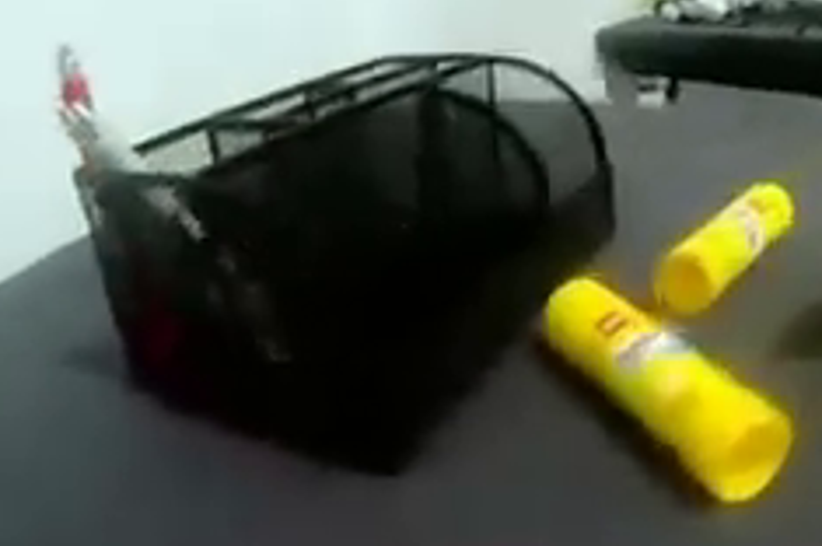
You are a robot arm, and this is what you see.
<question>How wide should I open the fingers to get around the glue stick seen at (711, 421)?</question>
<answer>3 cm</answer>
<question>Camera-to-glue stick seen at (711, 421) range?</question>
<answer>21 cm</answer>
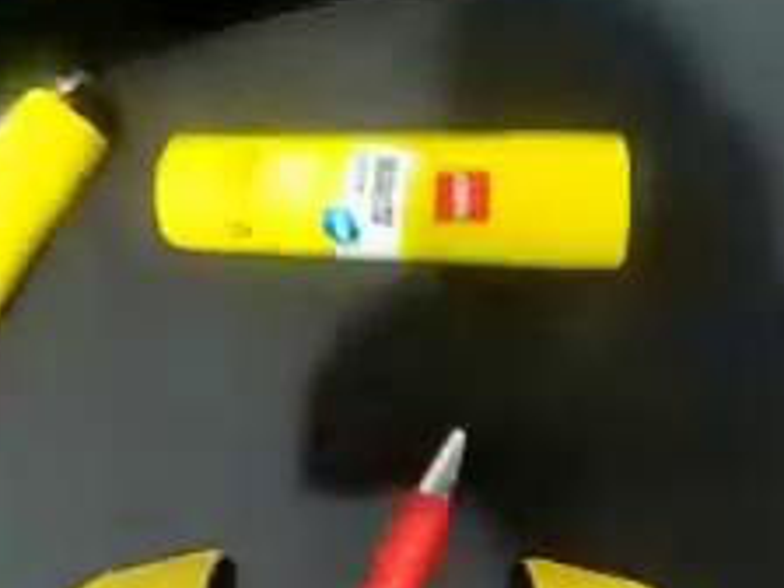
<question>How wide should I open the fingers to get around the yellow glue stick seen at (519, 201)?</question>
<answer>3 cm</answer>
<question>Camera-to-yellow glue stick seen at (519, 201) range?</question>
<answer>16 cm</answer>
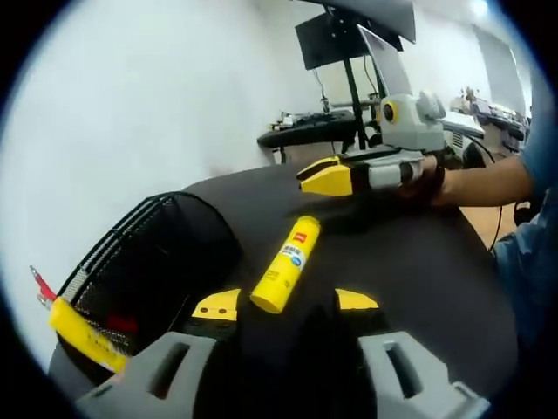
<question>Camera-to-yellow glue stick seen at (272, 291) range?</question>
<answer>14 cm</answer>
